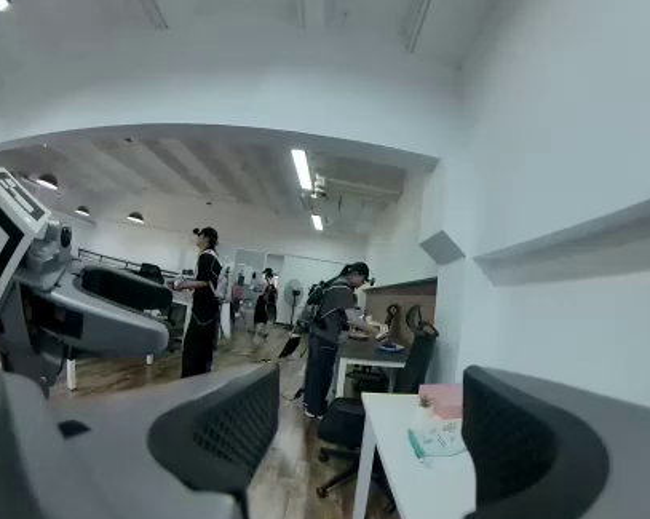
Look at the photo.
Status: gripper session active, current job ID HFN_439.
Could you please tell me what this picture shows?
A wide-angle view of a bright indoor workspace shows several people standing, a person in a cap working at a table, a white table in front, and grey and black robotic equipment in the foreground.
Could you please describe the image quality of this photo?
Slightly blurry, with wide-angle distortion.
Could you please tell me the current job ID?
The current job ID is HFN_439.
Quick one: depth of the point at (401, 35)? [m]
1.47
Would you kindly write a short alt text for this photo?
People in dark clothes and caps stand at work in a white-walled room with a wooden-look floor.
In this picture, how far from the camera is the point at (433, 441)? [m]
0.57
